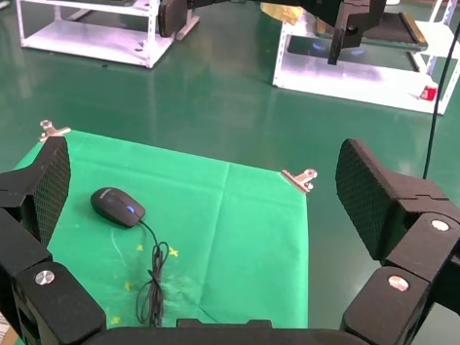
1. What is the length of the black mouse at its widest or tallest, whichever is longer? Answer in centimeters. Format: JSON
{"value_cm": 10.0}
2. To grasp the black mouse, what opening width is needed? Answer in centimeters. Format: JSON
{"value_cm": 5.7}
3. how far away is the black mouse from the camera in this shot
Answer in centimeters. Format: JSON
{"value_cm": 74.6}
